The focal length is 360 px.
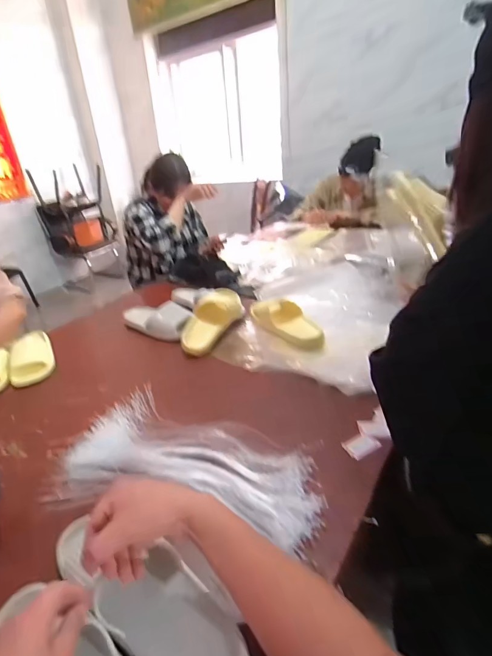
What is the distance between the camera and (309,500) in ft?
1.729

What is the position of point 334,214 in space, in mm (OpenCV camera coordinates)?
(437, -571, 1867)

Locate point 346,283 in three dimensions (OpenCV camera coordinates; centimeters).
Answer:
(32.1, -14.3, 121.1)

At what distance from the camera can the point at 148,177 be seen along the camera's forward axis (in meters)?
1.518

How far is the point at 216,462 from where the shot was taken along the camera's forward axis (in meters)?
0.599

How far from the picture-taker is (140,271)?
5.428 ft

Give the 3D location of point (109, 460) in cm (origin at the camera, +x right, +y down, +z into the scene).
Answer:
(-23.8, 22.9, 61.1)

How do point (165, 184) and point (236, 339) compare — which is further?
point (165, 184)

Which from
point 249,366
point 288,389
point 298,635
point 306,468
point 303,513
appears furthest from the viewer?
point 249,366

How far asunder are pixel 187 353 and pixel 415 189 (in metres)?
0.594

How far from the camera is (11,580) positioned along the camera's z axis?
0.469m

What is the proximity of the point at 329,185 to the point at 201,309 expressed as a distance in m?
1.427

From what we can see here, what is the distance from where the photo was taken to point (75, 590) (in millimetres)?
345

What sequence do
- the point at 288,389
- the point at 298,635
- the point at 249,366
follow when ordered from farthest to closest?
the point at 249,366 → the point at 288,389 → the point at 298,635

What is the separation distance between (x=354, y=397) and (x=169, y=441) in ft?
1.136

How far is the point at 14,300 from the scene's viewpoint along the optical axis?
0.962 metres

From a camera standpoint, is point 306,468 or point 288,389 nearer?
point 306,468

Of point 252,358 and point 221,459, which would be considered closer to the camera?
point 221,459

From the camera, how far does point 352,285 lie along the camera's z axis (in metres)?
1.194

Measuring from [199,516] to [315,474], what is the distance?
259 mm

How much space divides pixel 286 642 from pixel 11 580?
0.383 metres

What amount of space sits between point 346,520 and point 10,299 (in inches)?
38.23

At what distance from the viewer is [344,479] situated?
568 mm
